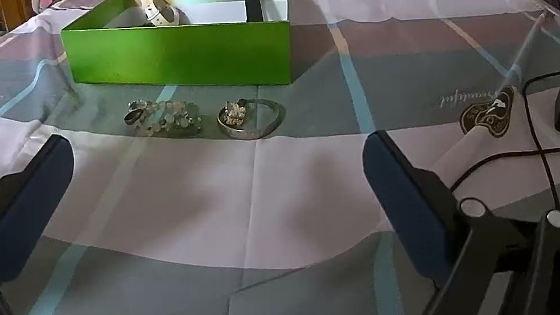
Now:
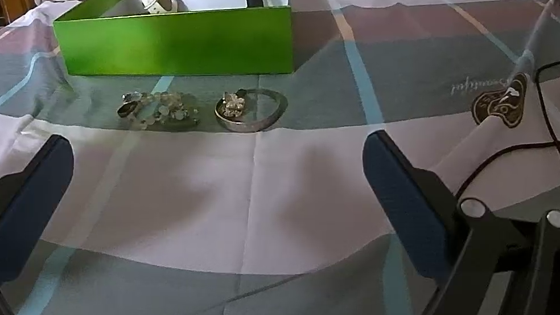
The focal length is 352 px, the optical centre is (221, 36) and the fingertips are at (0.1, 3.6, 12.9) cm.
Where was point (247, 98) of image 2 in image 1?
[248, 108]
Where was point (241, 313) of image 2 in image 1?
[245, 303]
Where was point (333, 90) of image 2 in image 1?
[329, 101]
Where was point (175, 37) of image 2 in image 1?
[178, 48]
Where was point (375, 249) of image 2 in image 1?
[367, 247]
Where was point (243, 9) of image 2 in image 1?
[244, 23]
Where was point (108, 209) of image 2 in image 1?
[117, 211]
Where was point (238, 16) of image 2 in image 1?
[239, 30]
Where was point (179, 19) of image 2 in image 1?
[183, 31]
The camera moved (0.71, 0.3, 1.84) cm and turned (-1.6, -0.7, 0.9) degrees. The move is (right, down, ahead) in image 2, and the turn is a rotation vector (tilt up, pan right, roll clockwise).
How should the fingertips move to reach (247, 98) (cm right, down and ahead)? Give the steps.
Match in image 1: (248, 108)
Lens distortion: small
With the camera's turn undone = (248, 108) rotated by (1.6, 0.7, -0.9) degrees = (253, 97)
Shift in x = 253 − 247 = 6 px, too small to triangulate
Depth ≈ 32.8 cm
Right of the camera = (x − centre x) × depth ÷ focal length = (247 − 221) × 32.8 ÷ 352 = 2.4 cm
Down from the camera = (y − centre y) × depth ÷ focal length = (98 − 36) × 32.8 ÷ 352 = 5.8 cm
From the fingertips = (right, down, depth) − fingertips = (2.4, 5.8, 32.8) − (0.1, 3.6, 12.9) = (2.3, 2.2, 19.9) cm
Between the fingers? no
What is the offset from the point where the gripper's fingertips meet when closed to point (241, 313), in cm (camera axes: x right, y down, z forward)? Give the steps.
Match in image 1: (245, 303)
Lens distortion: too large to triangulate
Depth ≈ 13.8 cm
Right of the camera ≈ 1.0 cm
Down from the camera ≈ 14.2 cm
From the fingertips = (right, down, depth) − fingertips = (1.0, 14.2, 13.8) − (0.1, 3.6, 12.9) = (0.9, 10.6, 0.9) cm
Between the fingers? no
